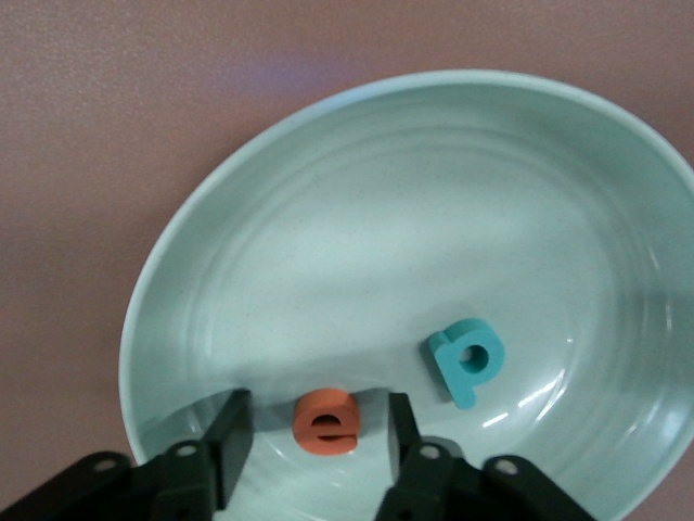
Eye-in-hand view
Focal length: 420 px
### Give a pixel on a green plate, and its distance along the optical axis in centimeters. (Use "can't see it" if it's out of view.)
column 326, row 250, 14 centimetres

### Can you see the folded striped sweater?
No

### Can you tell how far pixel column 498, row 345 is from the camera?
Approx. 15 centimetres

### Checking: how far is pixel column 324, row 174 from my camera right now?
Approx. 13 centimetres

